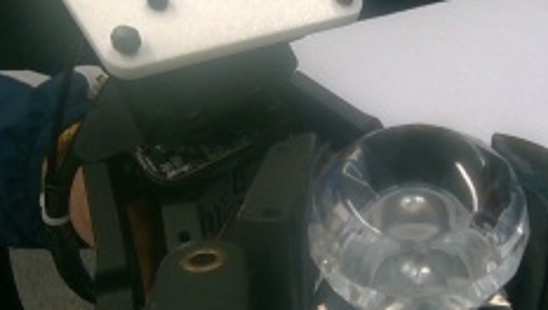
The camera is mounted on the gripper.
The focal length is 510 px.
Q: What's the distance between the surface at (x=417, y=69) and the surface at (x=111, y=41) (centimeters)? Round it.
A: Roughly 33 centimeters in a straight line.
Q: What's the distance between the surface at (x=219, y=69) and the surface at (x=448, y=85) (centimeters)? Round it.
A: Roughly 28 centimeters in a straight line.
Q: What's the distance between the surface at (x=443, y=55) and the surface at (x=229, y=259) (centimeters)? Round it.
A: Roughly 39 centimeters in a straight line.
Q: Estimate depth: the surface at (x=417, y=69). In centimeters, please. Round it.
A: Roughly 41 centimeters from the viewpoint.
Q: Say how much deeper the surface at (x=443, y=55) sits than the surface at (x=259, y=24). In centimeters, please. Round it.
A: About 30 centimeters.
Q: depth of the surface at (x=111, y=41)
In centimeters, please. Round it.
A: I'd estimate 11 centimeters.
